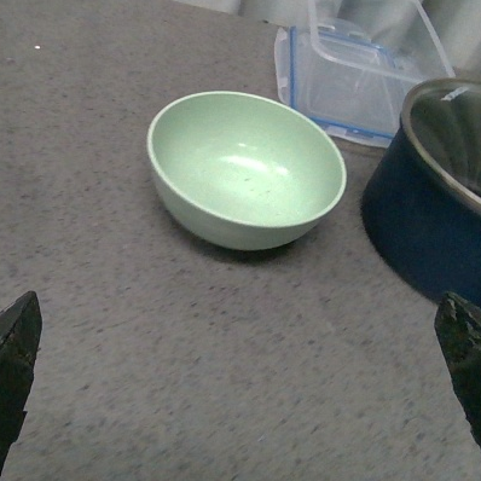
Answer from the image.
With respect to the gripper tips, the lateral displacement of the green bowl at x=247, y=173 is 4cm right.
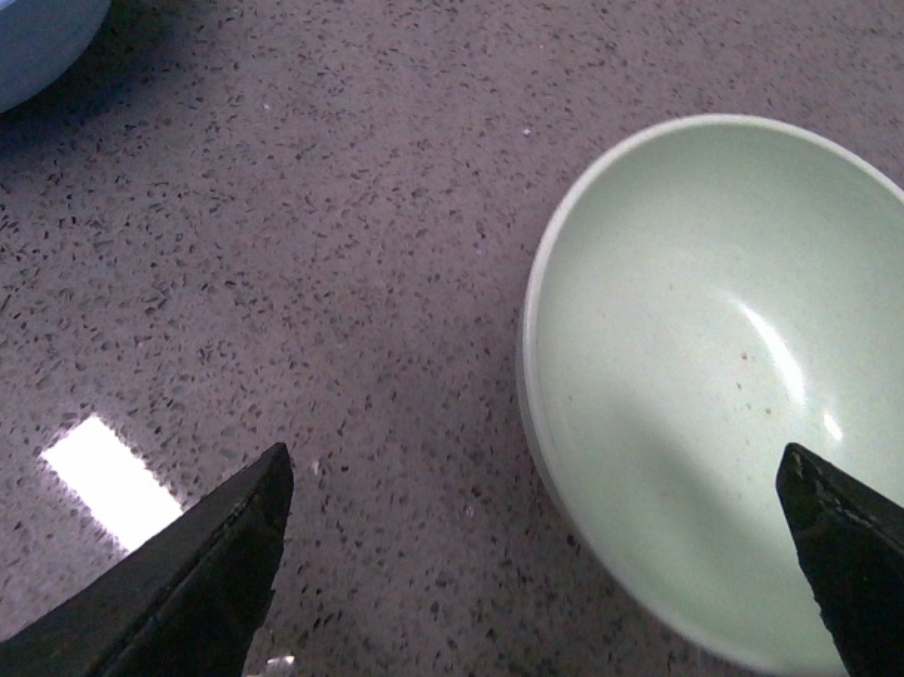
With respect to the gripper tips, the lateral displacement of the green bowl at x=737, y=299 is 8cm right.
